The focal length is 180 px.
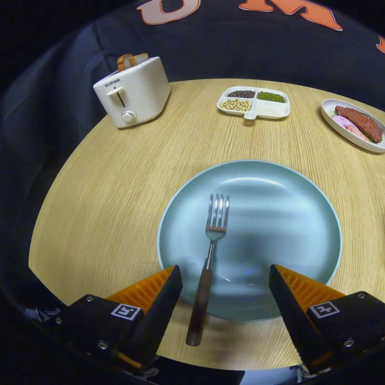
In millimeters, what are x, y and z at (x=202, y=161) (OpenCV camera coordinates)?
(14, -54, 266)

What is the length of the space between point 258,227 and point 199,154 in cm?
16.3

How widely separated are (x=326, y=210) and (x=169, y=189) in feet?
0.68

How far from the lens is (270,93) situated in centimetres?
34.9

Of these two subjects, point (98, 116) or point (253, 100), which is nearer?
point (253, 100)

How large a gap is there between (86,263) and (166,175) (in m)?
0.20

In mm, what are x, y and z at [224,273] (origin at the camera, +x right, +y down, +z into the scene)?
(30, 96, 161)

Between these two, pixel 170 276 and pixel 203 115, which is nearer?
pixel 170 276

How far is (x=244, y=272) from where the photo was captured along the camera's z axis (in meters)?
0.16

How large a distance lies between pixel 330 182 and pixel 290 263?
0.489ft

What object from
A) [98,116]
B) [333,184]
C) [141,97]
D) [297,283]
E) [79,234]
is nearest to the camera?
[297,283]

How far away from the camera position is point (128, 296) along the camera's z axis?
9.1cm

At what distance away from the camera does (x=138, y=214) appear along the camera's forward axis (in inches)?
9.12

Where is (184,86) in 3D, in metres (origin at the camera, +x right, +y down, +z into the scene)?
(-0.048, -0.409, 0.489)

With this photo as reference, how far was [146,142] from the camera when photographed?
329 millimetres

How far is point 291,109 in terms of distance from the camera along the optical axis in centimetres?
30.9

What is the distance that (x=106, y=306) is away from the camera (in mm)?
69

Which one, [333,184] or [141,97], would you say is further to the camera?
[141,97]

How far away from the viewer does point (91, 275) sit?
0.19 m

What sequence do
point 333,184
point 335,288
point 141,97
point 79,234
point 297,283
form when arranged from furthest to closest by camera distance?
point 141,97
point 79,234
point 333,184
point 335,288
point 297,283

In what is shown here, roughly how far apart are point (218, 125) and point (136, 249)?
0.28 m

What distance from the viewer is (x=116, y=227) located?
0.23m

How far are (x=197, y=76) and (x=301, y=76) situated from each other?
41.7 cm
